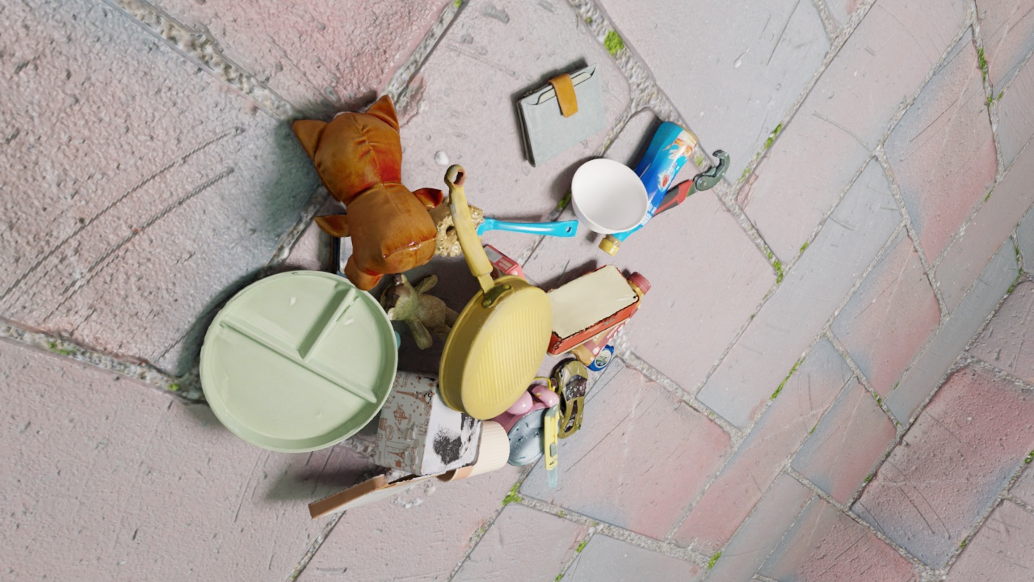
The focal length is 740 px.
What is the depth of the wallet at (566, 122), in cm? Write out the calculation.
Opposite edges: (523, 134), (601, 90)
Real size ≈ 12.1 cm
Size in pixels = sqrt((601 - 523)^2 + (134 - 90)^2) = 90 px
Distance from the camera = focal length * real size / size in pixels = 740 * 12.1 / 90 = 99.5 cm
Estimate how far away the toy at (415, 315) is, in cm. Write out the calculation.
Opposite edges: (392, 276), (431, 346)
Real size ≈ 10.9 cm
Size in pixels = sqrt((431 - 392)^2 + (346 - 276)^2) = 80 px
Distance from the camera = focal length * real size / size in pixels = 740 * 10.9 / 80 = 100.8 cm
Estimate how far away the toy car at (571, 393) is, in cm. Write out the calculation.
Opposite edges: (568, 358), (568, 436)
Real size ≈ 13.8 cm
Size in pixels = 436 - 358 = 78 px
Distance from the camera = focal length * real size / size in pixels = 740 * 13.8 / 78 = 130.9 cm
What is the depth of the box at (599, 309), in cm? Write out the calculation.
Opposite edges: (550, 338), (641, 294)
Real size ≈ 15.7 cm
Size in pixels = sqrt((641 - 550)^2 + (338 - 294)^2) = 101 px
Distance from the camera = focal length * real size / size in pixels = 740 * 15.7 / 101 = 115.0 cm
